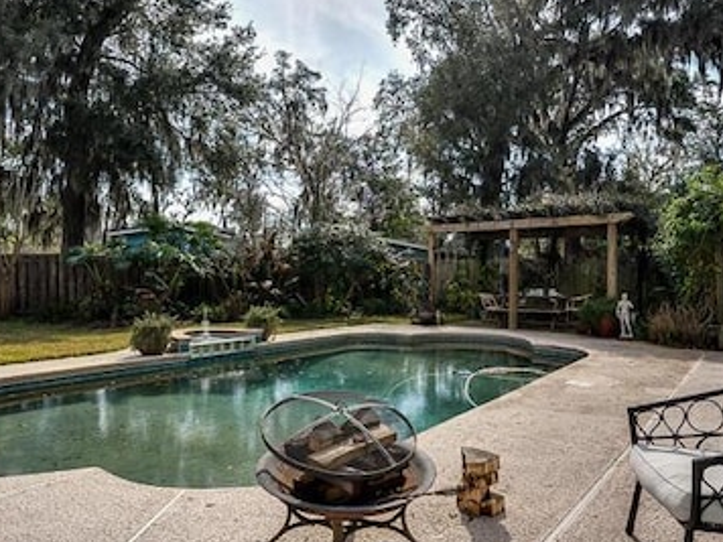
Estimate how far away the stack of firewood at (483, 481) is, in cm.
297.3
